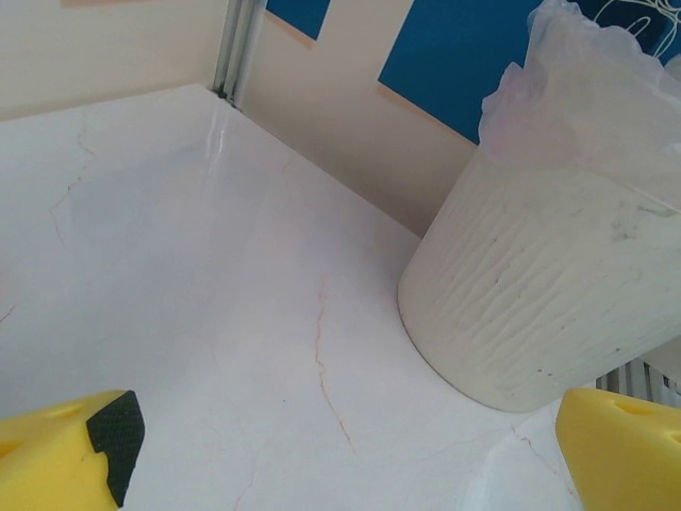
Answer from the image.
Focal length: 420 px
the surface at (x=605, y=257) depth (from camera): 28.2 cm
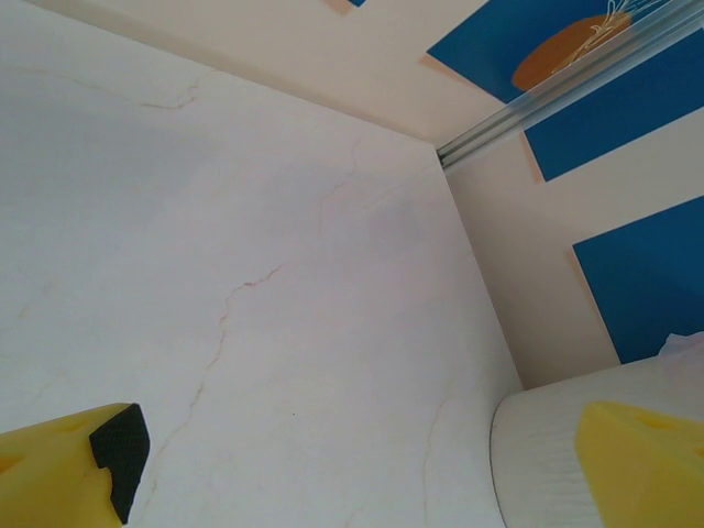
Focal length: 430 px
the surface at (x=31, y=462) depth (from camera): 6.7 cm
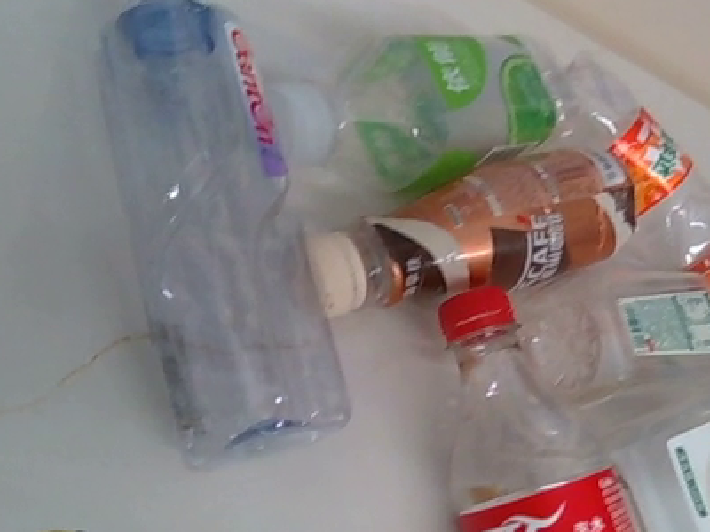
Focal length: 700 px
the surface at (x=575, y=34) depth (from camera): 47.3 cm
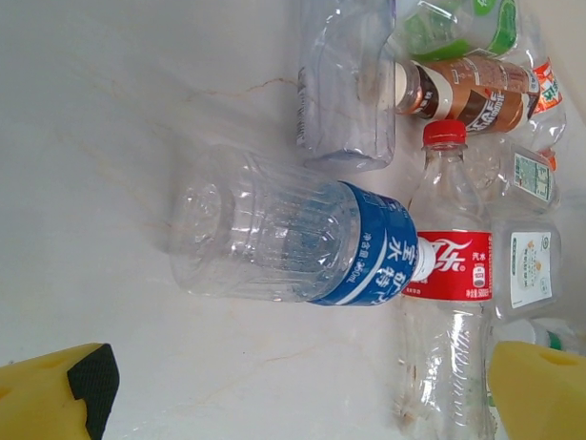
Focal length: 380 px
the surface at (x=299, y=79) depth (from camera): 22.1 cm
